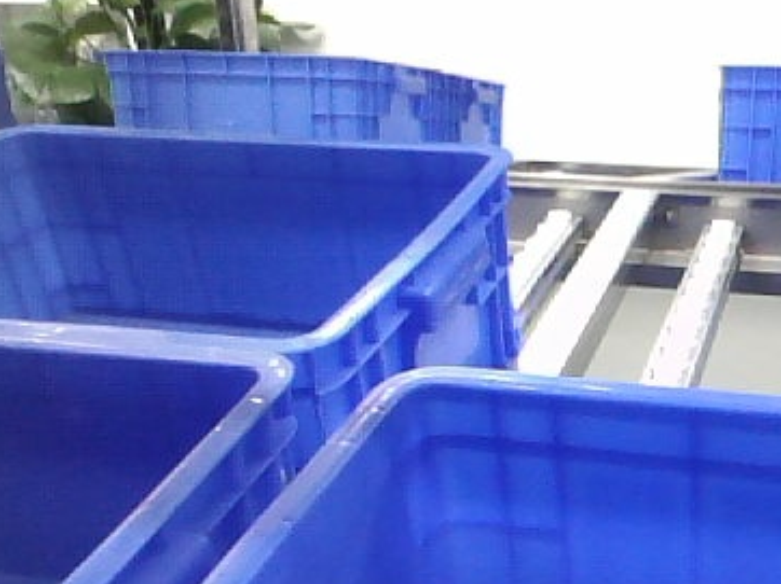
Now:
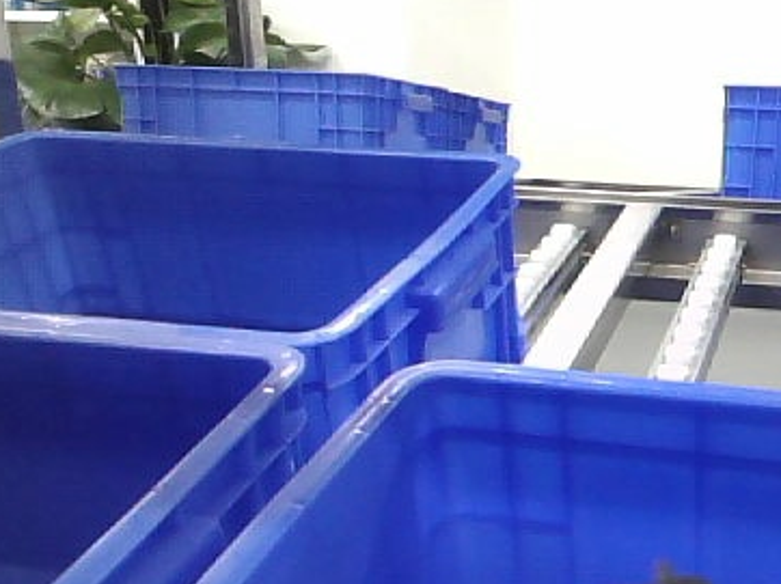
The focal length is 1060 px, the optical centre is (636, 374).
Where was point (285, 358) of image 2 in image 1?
[273, 367]
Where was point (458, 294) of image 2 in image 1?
[450, 292]
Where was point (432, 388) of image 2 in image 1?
[422, 396]
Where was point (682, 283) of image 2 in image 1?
[680, 270]
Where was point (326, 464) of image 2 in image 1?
[316, 479]
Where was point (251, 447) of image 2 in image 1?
[240, 459]
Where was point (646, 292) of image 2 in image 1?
[643, 279]
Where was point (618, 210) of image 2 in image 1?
[614, 196]
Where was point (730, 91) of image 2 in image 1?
[726, 71]
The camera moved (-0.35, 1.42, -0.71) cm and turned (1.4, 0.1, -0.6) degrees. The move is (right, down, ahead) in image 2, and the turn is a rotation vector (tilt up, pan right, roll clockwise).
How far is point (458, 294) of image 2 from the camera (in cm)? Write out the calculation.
Same point in image 1: (450, 292)
Lens distortion: small
Without the rotation = (450, 292) rotated by (-1.4, -0.1, 0.6) degrees = (449, 316)
Shift in y = 316 − 294 = 22 px
Pixels from centre = 316 − 374 = -58 px
Depth = (focal length × move down − pixels from centre × move ahead) / shift = (1060 × 1.42 − (-58) × (-0.71)) / 22 = (1505.2 − 41.18) / 22 = 1464.02 / 22 = 66.5 cm
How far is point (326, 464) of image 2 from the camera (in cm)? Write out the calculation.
Same point in image 1: (316, 479)
Lens distortion: small
Without the rotation = (316, 479) rotated by (-1.4, -0.1, 0.6) degrees = (312, 502)
Shift in y = 502 − 464 = 38 px
Pixels from centre = 502 − 374 = 128 px
Depth = (focal length × move down − pixels from centre × move ahead) / shift = (1060 × 1.42 − 128 × (-0.71)) / 38 = (1505.2 − (-90.88)) / 38 = 1596.08 / 38 = 42.0 cm
